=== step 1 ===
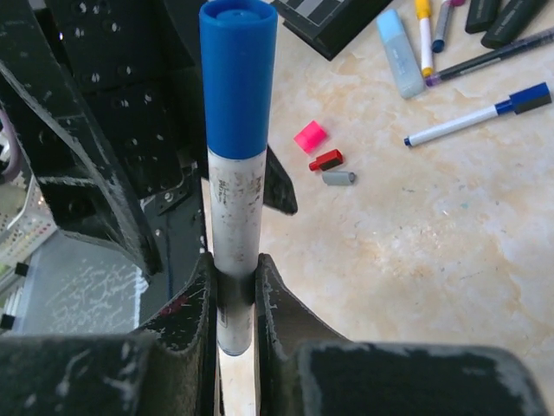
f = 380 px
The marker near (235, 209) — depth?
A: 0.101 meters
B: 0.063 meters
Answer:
A
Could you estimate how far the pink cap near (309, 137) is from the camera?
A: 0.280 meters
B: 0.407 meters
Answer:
B
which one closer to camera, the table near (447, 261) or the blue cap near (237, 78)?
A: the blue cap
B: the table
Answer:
A
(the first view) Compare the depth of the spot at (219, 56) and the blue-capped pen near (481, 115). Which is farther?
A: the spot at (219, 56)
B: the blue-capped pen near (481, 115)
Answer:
B
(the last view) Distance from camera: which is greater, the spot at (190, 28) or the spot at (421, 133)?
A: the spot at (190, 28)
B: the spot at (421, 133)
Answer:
B
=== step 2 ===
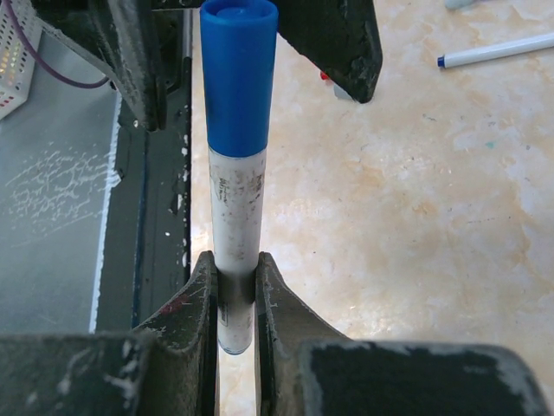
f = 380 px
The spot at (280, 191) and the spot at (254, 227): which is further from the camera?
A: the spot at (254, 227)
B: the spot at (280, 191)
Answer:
B
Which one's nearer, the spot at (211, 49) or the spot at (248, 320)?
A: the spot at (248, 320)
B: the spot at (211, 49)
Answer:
B
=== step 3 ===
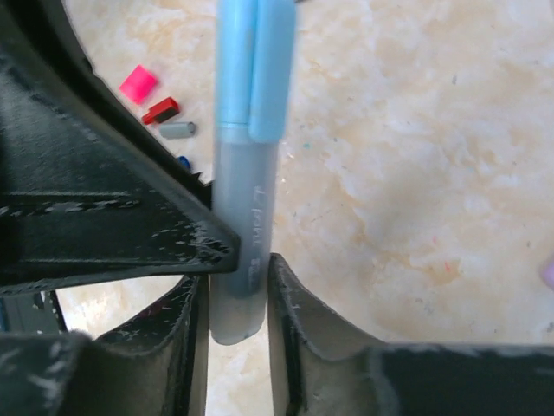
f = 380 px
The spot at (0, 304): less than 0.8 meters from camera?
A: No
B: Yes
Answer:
B
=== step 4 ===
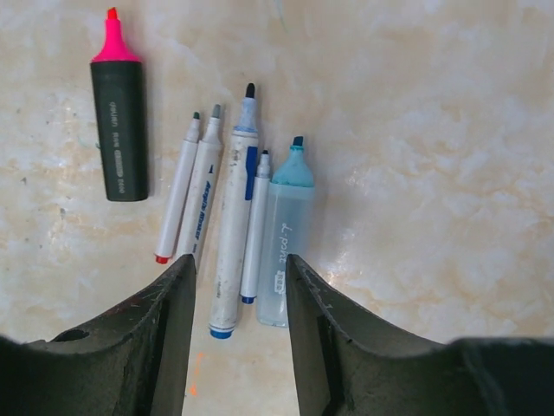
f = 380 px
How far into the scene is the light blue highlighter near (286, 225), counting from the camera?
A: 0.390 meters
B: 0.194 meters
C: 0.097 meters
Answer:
B
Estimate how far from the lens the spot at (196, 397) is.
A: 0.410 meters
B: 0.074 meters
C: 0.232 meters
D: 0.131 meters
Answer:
C
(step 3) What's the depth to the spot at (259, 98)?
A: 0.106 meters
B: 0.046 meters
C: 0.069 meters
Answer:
A
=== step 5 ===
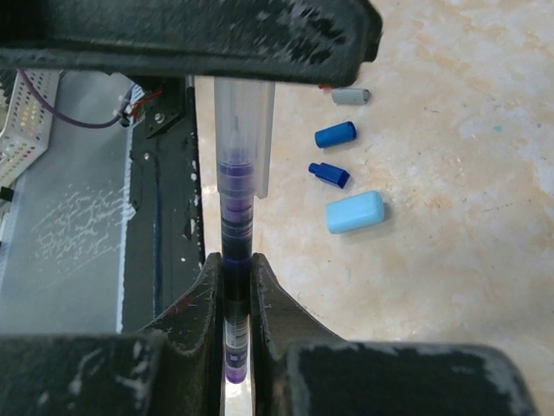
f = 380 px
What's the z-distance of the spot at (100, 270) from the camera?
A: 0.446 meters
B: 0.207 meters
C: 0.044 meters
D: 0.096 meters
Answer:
A
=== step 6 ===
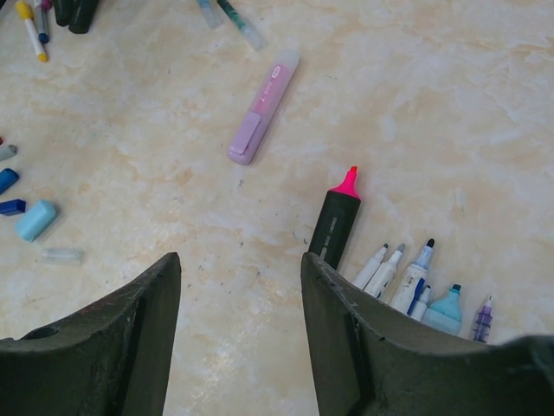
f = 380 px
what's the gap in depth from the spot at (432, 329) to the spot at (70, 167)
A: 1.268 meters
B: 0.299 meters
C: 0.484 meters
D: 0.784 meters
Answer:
B
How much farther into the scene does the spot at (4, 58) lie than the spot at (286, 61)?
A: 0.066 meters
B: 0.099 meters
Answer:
B
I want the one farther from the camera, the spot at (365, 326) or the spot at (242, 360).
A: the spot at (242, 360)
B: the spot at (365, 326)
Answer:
A
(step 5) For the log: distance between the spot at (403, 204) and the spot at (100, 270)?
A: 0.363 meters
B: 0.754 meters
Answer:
A
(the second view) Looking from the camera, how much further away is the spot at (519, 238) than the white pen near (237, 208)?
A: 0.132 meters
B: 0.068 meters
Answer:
A
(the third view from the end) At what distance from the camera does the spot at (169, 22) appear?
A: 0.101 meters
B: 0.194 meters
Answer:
B
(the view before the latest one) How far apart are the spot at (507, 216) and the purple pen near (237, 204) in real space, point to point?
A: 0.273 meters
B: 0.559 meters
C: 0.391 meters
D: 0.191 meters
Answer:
D
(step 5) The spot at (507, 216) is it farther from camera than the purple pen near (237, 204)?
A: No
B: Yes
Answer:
B
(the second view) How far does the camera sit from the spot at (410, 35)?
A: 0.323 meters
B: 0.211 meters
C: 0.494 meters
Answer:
A
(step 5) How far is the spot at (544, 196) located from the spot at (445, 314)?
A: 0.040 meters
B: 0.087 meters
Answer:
B
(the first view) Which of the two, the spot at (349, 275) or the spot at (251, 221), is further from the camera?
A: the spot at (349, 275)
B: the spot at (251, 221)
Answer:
A
